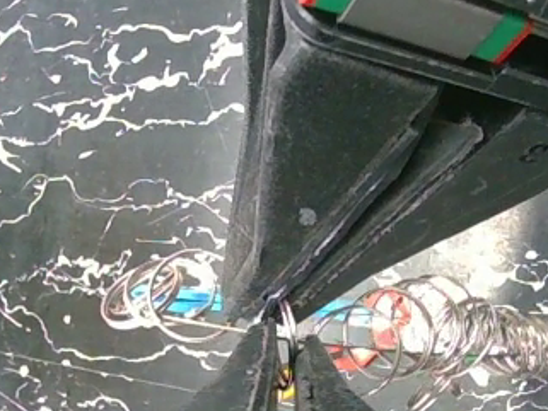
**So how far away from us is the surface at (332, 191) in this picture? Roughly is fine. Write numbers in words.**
one hundred eight millimetres

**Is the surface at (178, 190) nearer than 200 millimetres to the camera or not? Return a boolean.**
false

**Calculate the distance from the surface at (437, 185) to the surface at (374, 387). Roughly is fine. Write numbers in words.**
two hundred twenty-two millimetres

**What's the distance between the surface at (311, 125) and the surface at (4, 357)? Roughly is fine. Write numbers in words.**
three hundred ninety-four millimetres

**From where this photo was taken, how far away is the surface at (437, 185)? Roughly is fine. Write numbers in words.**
one hundred twelve millimetres

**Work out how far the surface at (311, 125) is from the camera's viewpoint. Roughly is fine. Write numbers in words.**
ninety-four millimetres

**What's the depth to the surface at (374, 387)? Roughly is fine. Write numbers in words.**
three hundred thirteen millimetres

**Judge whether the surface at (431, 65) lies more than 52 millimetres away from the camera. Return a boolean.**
true

